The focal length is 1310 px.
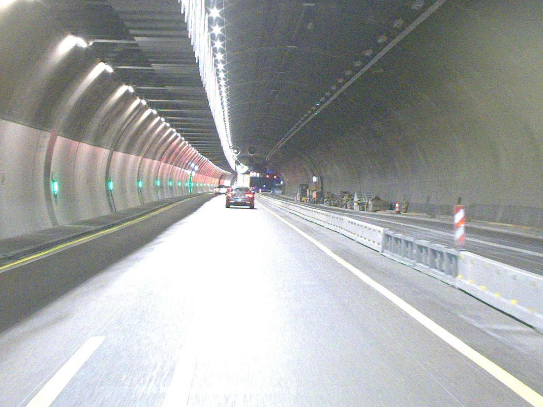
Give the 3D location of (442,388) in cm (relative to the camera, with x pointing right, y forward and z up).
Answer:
(127, 974, -137)

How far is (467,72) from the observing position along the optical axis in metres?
49.8

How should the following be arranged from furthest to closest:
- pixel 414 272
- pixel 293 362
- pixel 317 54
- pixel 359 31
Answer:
pixel 317 54
pixel 359 31
pixel 414 272
pixel 293 362

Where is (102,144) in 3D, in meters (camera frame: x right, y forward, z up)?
(-6.89, 52.99, 2.40)

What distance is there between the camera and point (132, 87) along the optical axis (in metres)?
50.8

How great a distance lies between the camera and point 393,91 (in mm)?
67628

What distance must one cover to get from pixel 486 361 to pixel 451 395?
6.40 feet

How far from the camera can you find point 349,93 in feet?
262

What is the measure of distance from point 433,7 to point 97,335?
1230 inches

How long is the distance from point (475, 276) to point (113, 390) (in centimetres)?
1017

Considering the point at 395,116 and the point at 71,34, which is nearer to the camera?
the point at 71,34

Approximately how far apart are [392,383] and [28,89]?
80.0 ft

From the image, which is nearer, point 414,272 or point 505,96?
point 414,272

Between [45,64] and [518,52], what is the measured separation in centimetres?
1573

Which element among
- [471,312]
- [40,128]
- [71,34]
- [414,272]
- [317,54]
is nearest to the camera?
[471,312]

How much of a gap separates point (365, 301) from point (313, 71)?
5917 cm

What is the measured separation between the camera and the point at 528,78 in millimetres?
42565

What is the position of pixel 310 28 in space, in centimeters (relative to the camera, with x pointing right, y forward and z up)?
(161, 5384, 717)

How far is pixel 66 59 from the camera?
3472 cm

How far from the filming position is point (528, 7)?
36000mm

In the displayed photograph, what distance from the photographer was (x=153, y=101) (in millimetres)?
60929

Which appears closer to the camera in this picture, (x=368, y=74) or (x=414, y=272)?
(x=414, y=272)

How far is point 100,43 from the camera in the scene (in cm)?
3690
